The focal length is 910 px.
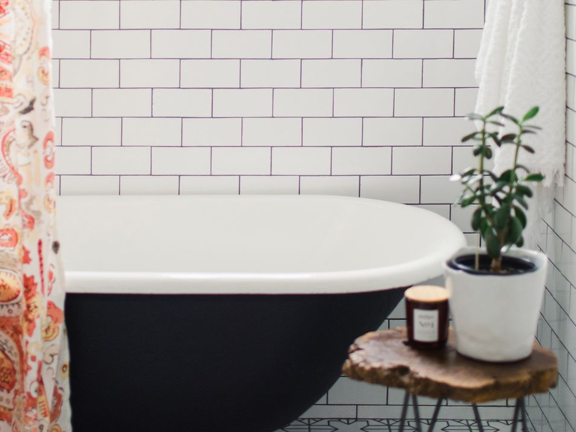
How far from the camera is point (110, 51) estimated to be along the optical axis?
297 cm

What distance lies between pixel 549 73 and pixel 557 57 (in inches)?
1.9

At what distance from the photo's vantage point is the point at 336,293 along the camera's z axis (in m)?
2.11

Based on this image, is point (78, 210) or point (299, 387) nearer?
point (299, 387)

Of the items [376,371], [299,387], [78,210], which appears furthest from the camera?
[78,210]

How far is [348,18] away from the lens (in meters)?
2.95

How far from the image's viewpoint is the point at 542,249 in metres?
2.71

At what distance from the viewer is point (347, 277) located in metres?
2.10

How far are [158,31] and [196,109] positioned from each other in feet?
0.92

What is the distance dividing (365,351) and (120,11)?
5.36 ft

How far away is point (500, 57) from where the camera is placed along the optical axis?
252cm

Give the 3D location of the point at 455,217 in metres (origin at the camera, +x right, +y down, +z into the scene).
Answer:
(0.55, 0.00, 3.03)

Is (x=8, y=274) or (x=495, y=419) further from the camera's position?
(x=495, y=419)

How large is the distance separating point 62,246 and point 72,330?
778 millimetres

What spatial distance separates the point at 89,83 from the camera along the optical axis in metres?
2.99

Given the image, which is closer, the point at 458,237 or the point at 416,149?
the point at 458,237

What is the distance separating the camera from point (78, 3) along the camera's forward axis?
2.94 metres

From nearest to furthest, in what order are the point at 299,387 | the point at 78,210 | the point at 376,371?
1. the point at 376,371
2. the point at 299,387
3. the point at 78,210

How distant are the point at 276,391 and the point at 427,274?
49cm

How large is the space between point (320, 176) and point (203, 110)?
45 centimetres

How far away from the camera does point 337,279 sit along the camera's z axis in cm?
209

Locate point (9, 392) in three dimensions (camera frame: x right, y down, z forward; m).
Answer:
(-0.64, 0.41, 2.08)

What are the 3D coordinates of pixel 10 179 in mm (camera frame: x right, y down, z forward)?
(-612, -81, 1983)
